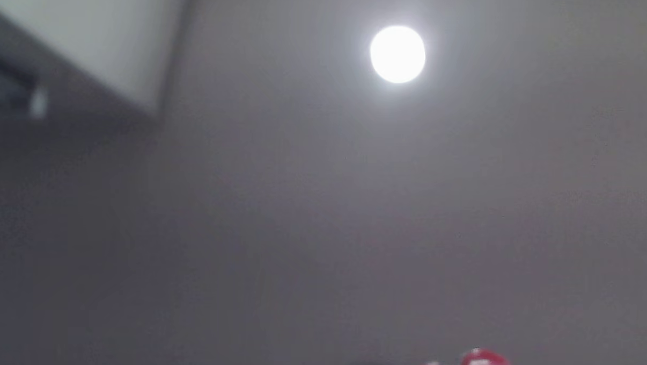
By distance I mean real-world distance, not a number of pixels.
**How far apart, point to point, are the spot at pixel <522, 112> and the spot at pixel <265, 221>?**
0.221 m.

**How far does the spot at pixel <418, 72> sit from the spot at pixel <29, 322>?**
0.412 m.

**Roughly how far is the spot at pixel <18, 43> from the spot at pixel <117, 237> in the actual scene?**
0.200 m.

